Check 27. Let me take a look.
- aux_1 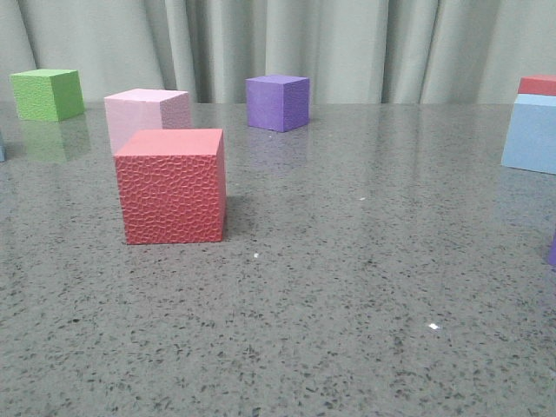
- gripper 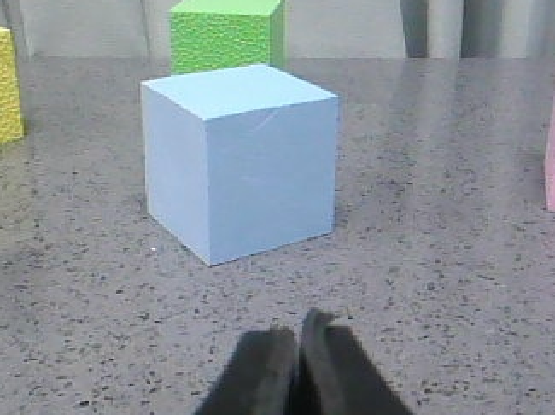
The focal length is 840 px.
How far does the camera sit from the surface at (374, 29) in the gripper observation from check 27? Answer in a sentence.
The distance from the camera to the surface at (374, 29) in the gripper observation from check 27 comes out to 62.9 cm.
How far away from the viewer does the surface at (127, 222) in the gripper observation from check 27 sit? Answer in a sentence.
As far as I can tell, the surface at (127, 222) in the gripper observation from check 27 is 36.4 cm from the camera.
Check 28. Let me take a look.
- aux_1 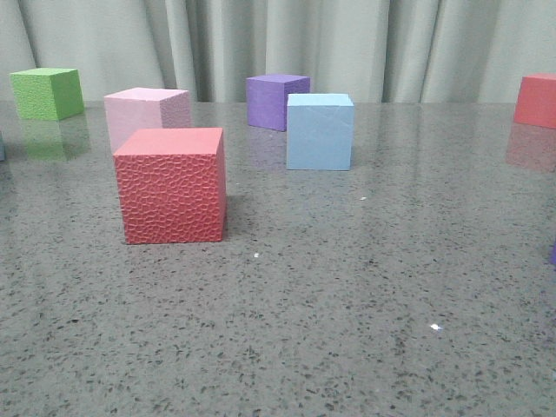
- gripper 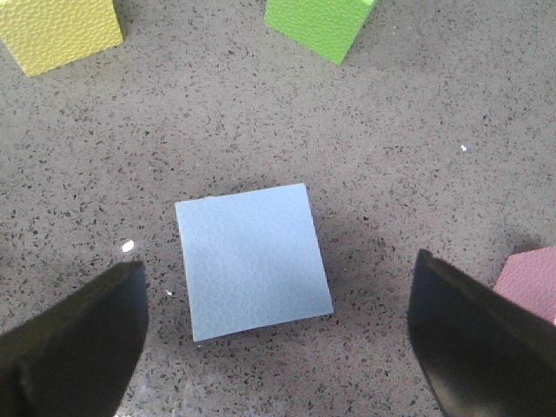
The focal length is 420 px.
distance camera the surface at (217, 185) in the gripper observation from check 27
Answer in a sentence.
The distance from the camera to the surface at (217, 185) in the gripper observation from check 27 is 31.6 cm.
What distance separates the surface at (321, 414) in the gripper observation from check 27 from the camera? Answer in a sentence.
The surface at (321, 414) in the gripper observation from check 27 sits 9.5 cm from the camera.
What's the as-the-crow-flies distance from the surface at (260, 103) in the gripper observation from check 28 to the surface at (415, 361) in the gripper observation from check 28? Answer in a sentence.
Between the surface at (260, 103) in the gripper observation from check 28 and the surface at (415, 361) in the gripper observation from check 28, the distance is 18.0 cm.
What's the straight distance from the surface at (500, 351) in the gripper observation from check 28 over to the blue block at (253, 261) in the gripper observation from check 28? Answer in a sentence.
The Euclidean distance from the surface at (500, 351) in the gripper observation from check 28 to the blue block at (253, 261) in the gripper observation from check 28 measures 12.0 cm.
